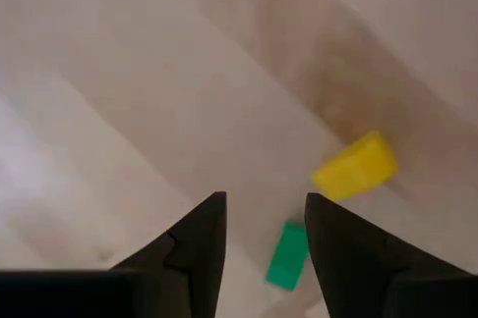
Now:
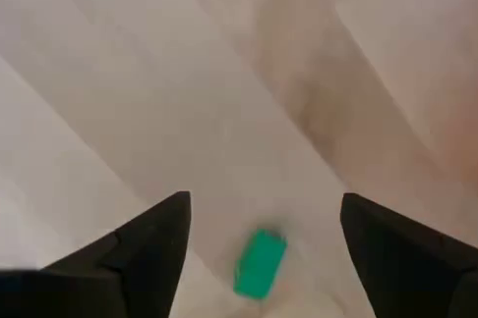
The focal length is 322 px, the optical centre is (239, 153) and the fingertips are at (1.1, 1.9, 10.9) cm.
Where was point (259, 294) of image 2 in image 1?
[290, 286]
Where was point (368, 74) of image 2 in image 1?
[380, 47]
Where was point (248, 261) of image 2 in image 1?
[276, 252]
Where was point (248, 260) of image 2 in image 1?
[277, 251]
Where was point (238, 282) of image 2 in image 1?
[268, 272]
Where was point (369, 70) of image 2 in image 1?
[380, 42]
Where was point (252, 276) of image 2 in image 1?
[281, 268]
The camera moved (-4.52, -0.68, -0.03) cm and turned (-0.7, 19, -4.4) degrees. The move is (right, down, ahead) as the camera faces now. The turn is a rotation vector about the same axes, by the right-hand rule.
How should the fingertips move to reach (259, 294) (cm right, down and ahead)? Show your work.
Same point in image 1: (290, 286)
Lens distortion: small
With the camera's turn undone = (290, 286) rotated by (0.7, -19, 4.4) degrees = (172, 282)
Parallax in x = 172 − 259 = -87 px
Pixels from centre = 172 − 239 = -67 px
Depth = (focal length × move right − pixels from centre × move ahead) / parallax = (322 × (-4.52) − (-67) × (-0.03)) / (-87) = (-1455.44 − 2.01) / (-87) = -1457.45 / (-87) = 16.8 cm
Right of the camera = (x − centre x) × depth / focal length = (259 − 239) × 16.8 / 322 = 1.0 cm
Down from the camera = (y − centre y) × depth / focal length = (294 − 153) × 16.8 / 322 = 7.4 cm
Offset = (right, down, depth) − fingertips = (1.0, 7.4, 16.8) − (1.1, 1.9, 10.9) = (-0.1, 5.5, 5.9) cm
Between the fingers? no
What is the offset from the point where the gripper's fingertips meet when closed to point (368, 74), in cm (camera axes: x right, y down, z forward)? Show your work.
Same point in image 1: (380, 47)
Lens distortion: small
With the camera's turn undone = (380, 47) rotated by (0.7, -19, 4.4) degrees = (273, 58)
Parallax in x = 273 − 368 = -95 px
Pixels from centre = 273 − 239 = 34 px
Depth = (focal length × move right − pixels from centre × move ahead) / parallax = (322 × (-4.52) − 34 × (-0.03)) / (-95) = (-1455.44 − (-1.02)) / (-95) = -1454.42 / (-95) = 15.3 cm
Right of the camera = (x − centre x) × depth / focal length = (368 − 239) × 15.3 / 322 = 6.1 cm
Down from the camera = (y − centre y) × depth / focal length = (74 − 153) × 15.3 / 322 = -3.8 cm
Offset = (right, down, depth) − fingertips = (6.1, -3.8, 15.3) − (1.1, 1.9, 10.9) = (5.0, -5.7, 4.4) cm
Between the fingers? no
